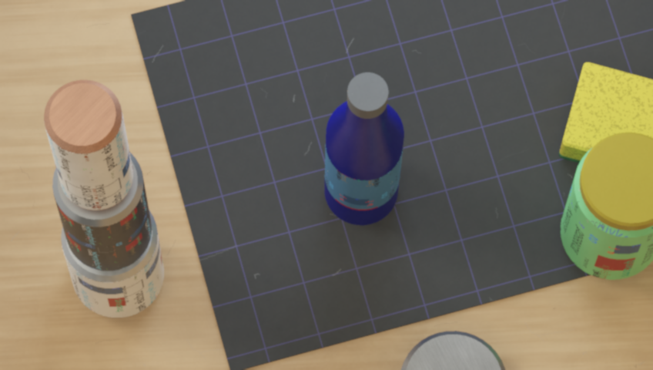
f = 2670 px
**Estimate the real-world distance between the jar at [611, 208] and the bottle at [363, 153]. A rough figure will do.**
0.2 m

**How much distance separates the camera from the spot at [589, 337]? A rough figure will do.**
2.1 m

**Length of the straight line joining the spot at [466, 295] and the can at [89, 144]? A rough figure will do.**
0.5 m

**Determine the distance from the spot at [589, 337] to the spot at [587, 247]. A rough figure will do.**
0.1 m

**Depth estimate for the bottle at [363, 153], please. A rough figure will do.**
2.0 m

